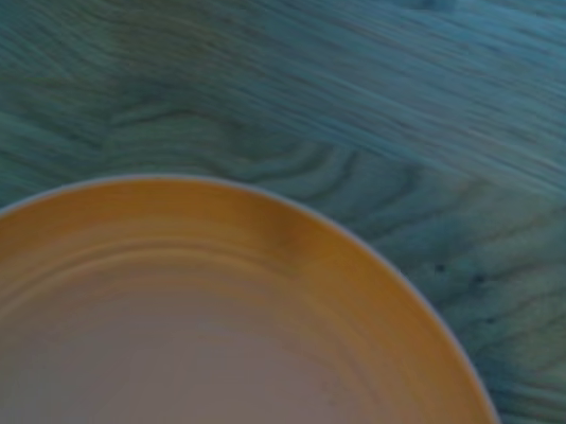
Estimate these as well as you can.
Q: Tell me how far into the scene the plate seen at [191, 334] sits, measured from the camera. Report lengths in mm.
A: 197
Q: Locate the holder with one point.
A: No holder visible.
